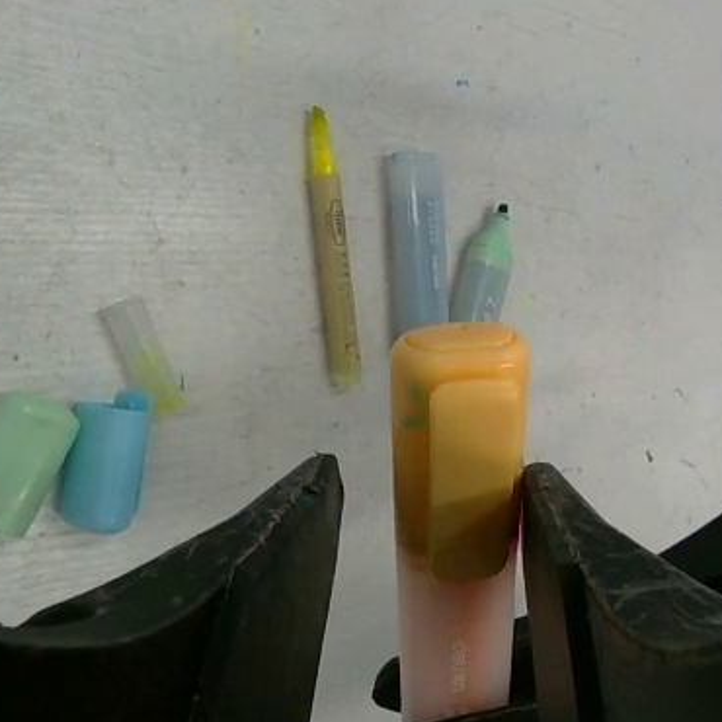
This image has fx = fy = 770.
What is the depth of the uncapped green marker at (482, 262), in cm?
34.9
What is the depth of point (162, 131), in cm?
25.6
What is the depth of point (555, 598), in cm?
8.2
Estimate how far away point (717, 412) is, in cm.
49.2
